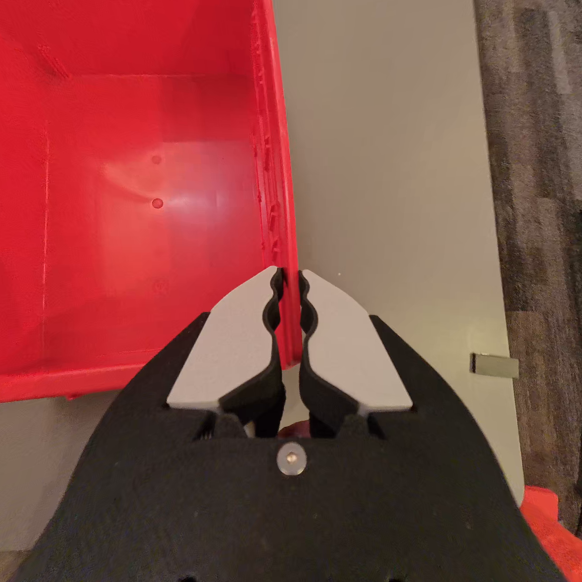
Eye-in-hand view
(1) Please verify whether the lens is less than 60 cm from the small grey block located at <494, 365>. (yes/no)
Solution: yes
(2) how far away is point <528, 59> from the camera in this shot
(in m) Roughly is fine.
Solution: 1.16 m
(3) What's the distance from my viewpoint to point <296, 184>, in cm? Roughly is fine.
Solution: 24 cm
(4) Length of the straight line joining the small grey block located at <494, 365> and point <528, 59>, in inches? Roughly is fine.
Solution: 69 in
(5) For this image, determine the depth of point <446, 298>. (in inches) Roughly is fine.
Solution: 9 in
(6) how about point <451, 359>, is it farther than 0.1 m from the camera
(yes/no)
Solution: yes
